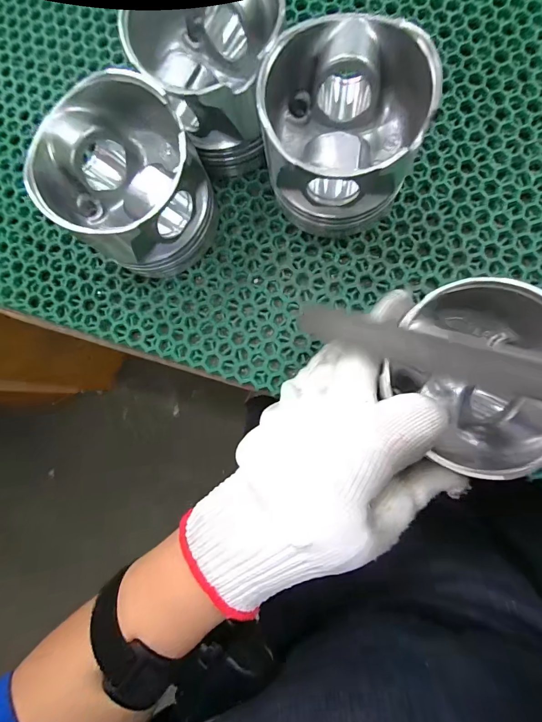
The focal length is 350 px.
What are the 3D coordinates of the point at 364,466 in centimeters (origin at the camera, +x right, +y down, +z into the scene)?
(4.0, 4.6, 14.9)

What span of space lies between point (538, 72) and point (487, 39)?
1.65 inches

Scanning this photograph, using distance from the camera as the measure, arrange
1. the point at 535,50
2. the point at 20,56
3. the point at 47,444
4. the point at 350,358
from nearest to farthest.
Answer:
the point at 350,358, the point at 535,50, the point at 20,56, the point at 47,444

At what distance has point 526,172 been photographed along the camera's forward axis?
229 mm

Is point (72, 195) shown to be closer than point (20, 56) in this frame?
Yes

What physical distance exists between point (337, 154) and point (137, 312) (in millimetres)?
166

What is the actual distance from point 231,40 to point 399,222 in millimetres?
154

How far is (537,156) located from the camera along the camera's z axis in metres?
0.23

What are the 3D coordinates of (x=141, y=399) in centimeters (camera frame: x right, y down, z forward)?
(-38.4, 11.4, 102.6)

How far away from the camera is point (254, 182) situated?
247 millimetres

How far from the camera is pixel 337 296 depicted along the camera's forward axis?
0.774 feet

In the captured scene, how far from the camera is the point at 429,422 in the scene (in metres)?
0.14

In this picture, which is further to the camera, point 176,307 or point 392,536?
point 176,307

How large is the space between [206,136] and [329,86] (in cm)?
7.9

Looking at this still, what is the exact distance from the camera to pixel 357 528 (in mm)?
153

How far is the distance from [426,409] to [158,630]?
0.18 metres

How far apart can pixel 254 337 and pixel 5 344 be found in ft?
2.46

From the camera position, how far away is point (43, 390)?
86.4 centimetres

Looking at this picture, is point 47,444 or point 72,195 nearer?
point 72,195

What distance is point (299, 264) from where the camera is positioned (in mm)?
241

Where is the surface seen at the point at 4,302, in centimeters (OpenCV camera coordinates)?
(-20.0, -4.4, 25.9)

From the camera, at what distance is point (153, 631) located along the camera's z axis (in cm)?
18.2

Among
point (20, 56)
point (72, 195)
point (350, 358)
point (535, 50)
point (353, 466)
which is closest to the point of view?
point (353, 466)
